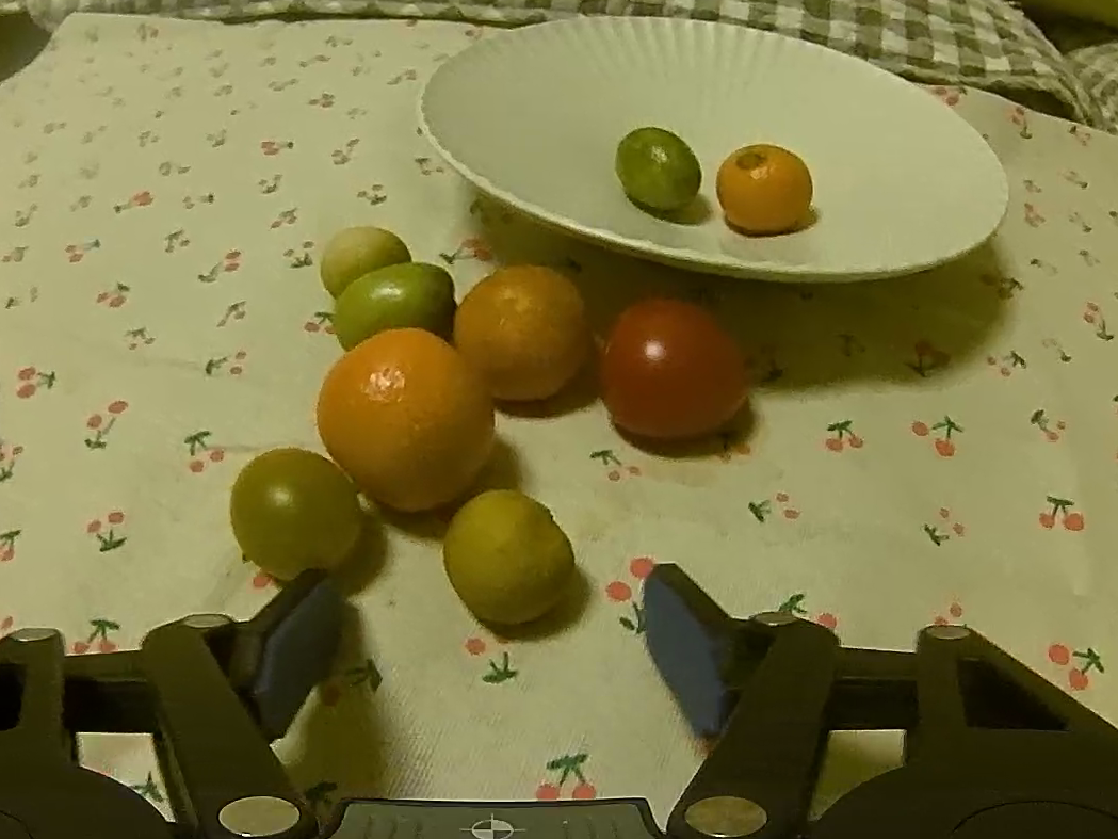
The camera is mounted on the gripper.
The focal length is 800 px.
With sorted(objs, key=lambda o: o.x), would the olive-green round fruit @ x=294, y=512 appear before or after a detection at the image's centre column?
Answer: before
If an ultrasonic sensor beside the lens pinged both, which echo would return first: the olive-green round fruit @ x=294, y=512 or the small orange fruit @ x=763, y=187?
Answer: the olive-green round fruit
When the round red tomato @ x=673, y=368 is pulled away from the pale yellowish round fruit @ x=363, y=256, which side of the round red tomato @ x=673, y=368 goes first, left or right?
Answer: right
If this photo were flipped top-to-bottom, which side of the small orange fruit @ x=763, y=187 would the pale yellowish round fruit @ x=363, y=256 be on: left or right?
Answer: left
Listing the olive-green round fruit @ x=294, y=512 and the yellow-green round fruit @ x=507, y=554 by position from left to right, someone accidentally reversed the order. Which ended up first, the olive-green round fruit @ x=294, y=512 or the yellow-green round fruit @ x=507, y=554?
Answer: the yellow-green round fruit
